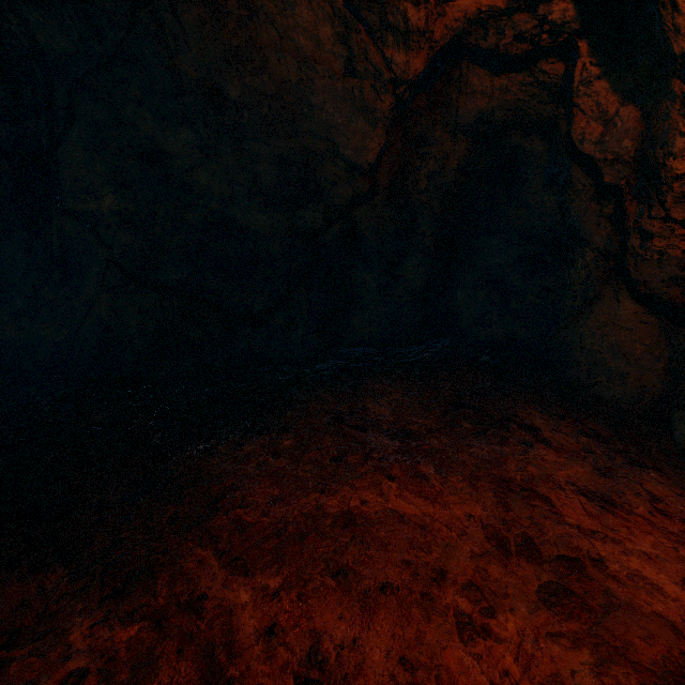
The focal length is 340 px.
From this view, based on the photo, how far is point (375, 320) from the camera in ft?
16.6

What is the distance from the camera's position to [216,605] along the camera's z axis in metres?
1.47

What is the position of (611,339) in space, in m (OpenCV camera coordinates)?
(2.77, -0.03, 3.52)

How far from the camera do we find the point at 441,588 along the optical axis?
1.57 m

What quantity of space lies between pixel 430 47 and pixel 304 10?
133 cm

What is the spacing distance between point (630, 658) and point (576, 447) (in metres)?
1.60

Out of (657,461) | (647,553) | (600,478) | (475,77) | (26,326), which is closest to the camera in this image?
(647,553)

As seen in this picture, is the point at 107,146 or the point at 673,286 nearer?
the point at 673,286

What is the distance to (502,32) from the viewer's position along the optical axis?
10.9 feet

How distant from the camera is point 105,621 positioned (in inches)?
54.7

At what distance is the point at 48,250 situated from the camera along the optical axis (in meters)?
4.25

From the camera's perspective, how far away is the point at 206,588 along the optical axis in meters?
1.52

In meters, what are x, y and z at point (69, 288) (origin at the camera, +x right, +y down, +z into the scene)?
(-3.43, -0.68, 4.30)

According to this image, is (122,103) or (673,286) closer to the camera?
(673,286)

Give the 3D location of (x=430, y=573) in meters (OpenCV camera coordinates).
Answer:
(0.42, 1.10, 1.63)

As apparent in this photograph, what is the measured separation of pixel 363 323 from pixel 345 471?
3.10m

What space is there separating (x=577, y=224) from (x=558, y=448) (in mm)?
2679

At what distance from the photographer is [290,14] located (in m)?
3.50

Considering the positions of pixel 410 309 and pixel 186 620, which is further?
pixel 410 309

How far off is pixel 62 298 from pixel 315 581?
463 cm

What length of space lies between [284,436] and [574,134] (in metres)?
4.27

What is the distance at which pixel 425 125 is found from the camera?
427 cm

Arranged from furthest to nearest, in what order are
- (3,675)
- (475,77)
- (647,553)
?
(475,77)
(647,553)
(3,675)
